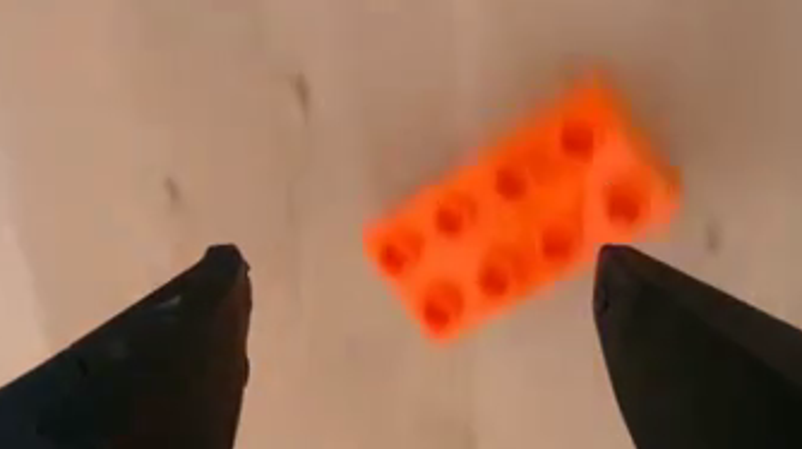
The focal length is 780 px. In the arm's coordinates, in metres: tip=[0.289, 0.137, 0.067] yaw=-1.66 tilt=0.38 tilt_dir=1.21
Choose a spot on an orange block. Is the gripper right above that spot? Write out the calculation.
Orange block: at (522, 205)
Going straight down, the gripper lands at: (517, 175)
Offset right in the image ≈ 0.002 m
Offset up in the image ≈ -0.006 m
Image right, in the arm's axes = (cos(yaw), sin(yaw)) = (cos(-1.66), sin(-1.66)) = (-0.089, -0.996)
Image up, in the arm's axes = (-sin(yaw), cos(yaw)) = (0.996, -0.089)
Move = offset right × image right + offset up × image up = 0.002 × (-0.089, -0.996) + (-0.006) × (0.996, -0.089) = (-0.006, -0.001) m
Goal = tip + move = (0.289, 0.137) + (-0.006, -0.001) = (0.283, 0.136) m
Length of the move = √((-0.006)² + (-0.001)²) = 0.006 m
Lined up (within 0.02 m)? 0.006 < 0.02, so yes
